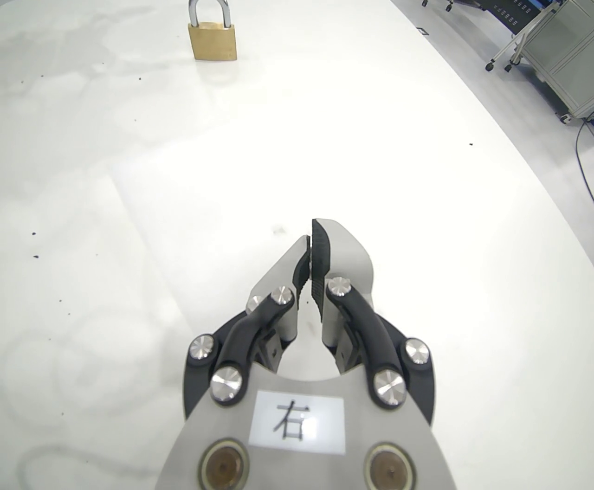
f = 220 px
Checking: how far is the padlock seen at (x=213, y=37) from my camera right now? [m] 0.220 m
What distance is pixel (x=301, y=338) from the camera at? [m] 0.153 m
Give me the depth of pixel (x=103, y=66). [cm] 21.5 cm
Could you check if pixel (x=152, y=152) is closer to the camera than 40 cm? yep
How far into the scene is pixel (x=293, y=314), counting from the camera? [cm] 8.3 cm
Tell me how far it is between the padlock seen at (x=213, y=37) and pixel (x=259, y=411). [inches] 11.8 in
